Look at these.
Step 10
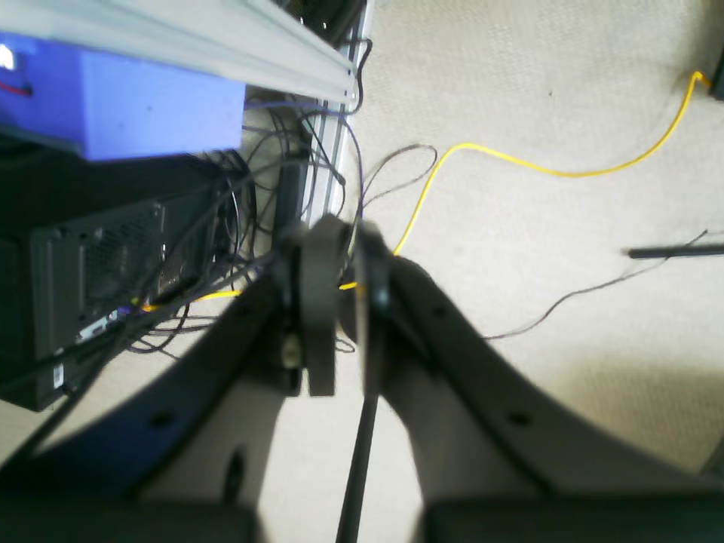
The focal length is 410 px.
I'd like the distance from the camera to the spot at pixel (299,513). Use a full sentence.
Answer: Looking through the camera, the spot at pixel (299,513) is about 1102 millimeters away.
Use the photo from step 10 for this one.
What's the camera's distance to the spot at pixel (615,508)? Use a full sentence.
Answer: The depth at the spot at pixel (615,508) is 38 millimeters.
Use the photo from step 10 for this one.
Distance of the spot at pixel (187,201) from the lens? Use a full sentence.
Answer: The range from the camera to the spot at pixel (187,201) is 644 millimeters.
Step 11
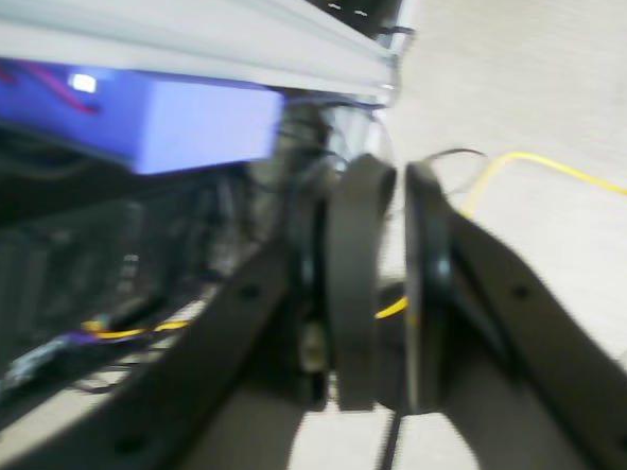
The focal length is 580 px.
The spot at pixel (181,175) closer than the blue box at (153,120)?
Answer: no
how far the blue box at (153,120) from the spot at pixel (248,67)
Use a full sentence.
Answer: Between the blue box at (153,120) and the spot at pixel (248,67), the distance is 110 millimeters.
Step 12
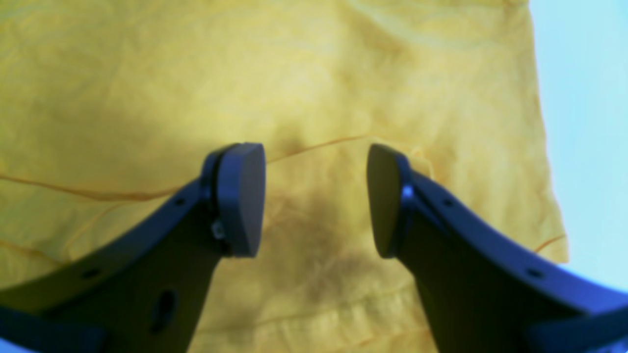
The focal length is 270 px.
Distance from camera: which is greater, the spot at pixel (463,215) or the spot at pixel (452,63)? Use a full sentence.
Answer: Between the spot at pixel (463,215) and the spot at pixel (452,63), the object deeper in the scene is the spot at pixel (452,63).
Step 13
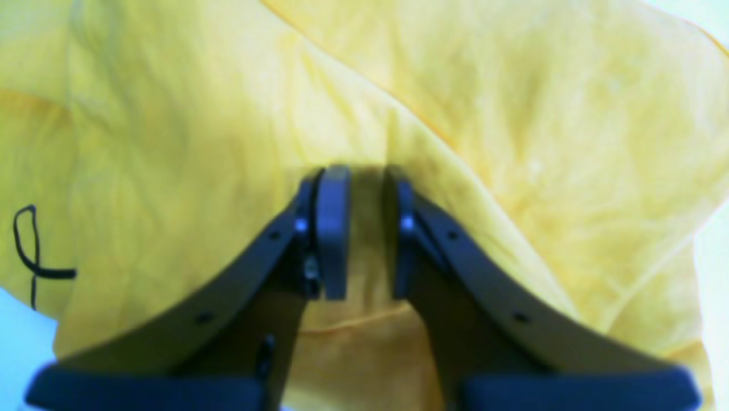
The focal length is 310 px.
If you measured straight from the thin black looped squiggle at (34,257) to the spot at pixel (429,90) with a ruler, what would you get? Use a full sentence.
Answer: The straight-line distance between the thin black looped squiggle at (34,257) and the spot at pixel (429,90) is 234 millimeters.
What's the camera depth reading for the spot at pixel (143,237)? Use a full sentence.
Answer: In camera coordinates, the spot at pixel (143,237) has a depth of 158 millimeters.
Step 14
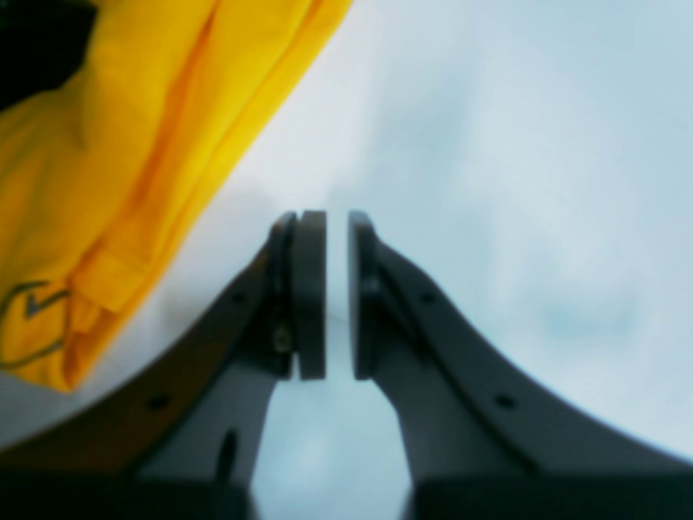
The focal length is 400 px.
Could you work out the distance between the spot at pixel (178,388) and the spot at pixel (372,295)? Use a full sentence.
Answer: The spot at pixel (372,295) lies at a distance from the spot at pixel (178,388) of about 42 millimeters.
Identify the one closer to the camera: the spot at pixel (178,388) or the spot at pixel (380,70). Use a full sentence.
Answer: Looking at the spot at pixel (178,388) and the spot at pixel (380,70), the camera sits closer to the spot at pixel (178,388).
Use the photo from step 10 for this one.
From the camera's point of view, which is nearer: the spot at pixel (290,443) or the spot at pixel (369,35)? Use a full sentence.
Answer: The nearer to the camera, of the spot at pixel (290,443) and the spot at pixel (369,35), is the spot at pixel (369,35).
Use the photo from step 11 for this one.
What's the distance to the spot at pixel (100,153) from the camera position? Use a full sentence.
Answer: The estimated depth of the spot at pixel (100,153) from the camera is 240 millimeters.
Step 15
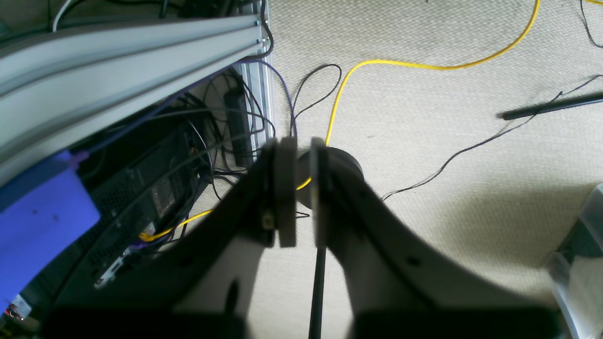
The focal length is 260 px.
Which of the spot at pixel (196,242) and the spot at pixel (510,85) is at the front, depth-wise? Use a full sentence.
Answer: In the comparison between the spot at pixel (196,242) and the spot at pixel (510,85), the closer to the camera is the spot at pixel (196,242).
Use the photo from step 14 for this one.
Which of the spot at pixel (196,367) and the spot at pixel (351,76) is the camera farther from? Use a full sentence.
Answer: Comparing the spot at pixel (351,76) and the spot at pixel (196,367), the more distant object is the spot at pixel (351,76).
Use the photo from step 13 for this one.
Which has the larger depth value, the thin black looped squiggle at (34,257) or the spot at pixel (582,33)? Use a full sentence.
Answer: Of the thin black looped squiggle at (34,257) and the spot at pixel (582,33), the one with the larger depth is the thin black looped squiggle at (34,257).
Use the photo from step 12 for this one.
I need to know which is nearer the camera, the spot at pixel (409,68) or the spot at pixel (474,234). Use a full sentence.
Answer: Comparing the spot at pixel (409,68) with the spot at pixel (474,234), the nearer to the camera is the spot at pixel (474,234).
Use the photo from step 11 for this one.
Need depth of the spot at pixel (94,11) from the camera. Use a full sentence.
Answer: The estimated depth of the spot at pixel (94,11) from the camera is 200 millimeters.
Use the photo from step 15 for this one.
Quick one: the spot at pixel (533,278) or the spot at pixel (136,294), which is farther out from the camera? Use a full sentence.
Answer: Of the two, the spot at pixel (136,294) and the spot at pixel (533,278), the farther is the spot at pixel (533,278).
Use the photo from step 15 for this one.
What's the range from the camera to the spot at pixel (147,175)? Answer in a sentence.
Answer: The distance from the camera to the spot at pixel (147,175) comes out to 514 millimeters.
